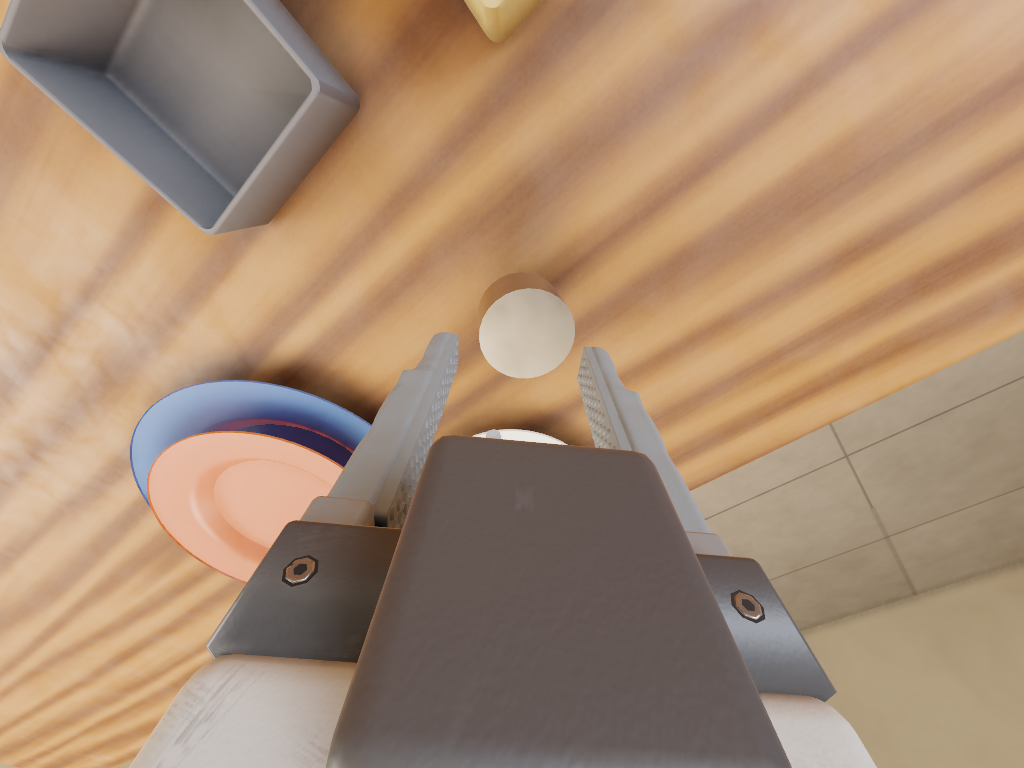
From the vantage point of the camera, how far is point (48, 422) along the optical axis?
32.0cm

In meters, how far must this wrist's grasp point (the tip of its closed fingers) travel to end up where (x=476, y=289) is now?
0.104

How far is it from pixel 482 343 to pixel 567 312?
0.050m

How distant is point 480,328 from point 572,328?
0.168 feet

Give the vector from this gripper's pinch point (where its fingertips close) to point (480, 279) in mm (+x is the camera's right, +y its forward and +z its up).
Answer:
(-25, 82, 59)

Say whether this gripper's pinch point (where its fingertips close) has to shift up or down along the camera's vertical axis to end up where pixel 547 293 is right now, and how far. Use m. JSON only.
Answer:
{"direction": "up", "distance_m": 0.035}

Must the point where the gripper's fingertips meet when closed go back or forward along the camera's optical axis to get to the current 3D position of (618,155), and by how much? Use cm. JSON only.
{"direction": "forward", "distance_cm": 4.5}

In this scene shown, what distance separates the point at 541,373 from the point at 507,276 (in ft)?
0.199

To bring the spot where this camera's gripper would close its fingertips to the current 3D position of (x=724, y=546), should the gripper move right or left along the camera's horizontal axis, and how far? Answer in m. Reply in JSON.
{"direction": "right", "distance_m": 0.040}

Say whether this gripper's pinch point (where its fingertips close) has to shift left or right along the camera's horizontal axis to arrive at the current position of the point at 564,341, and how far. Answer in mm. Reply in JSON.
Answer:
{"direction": "right", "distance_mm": 26}

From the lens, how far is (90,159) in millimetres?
221

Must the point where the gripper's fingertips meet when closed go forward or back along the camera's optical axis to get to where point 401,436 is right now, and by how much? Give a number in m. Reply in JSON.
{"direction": "back", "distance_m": 0.070}

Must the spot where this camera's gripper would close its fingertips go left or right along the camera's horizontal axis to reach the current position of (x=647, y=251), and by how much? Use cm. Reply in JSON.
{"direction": "right", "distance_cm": 8.4}

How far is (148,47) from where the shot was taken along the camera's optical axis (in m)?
0.191

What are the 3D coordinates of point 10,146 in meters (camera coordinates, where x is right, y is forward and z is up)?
(-0.298, 0.218, 0.141)

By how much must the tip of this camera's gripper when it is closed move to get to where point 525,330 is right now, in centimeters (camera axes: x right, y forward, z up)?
(0.4, 3.5, 1.7)

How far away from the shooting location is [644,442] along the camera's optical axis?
10.6 centimetres

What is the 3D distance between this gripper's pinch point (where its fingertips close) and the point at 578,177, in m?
0.127

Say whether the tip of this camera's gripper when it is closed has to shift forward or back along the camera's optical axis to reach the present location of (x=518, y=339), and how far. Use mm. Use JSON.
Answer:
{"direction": "forward", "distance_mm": 37}

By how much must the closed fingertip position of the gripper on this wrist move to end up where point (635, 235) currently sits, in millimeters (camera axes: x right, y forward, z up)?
(75, 66, 82)
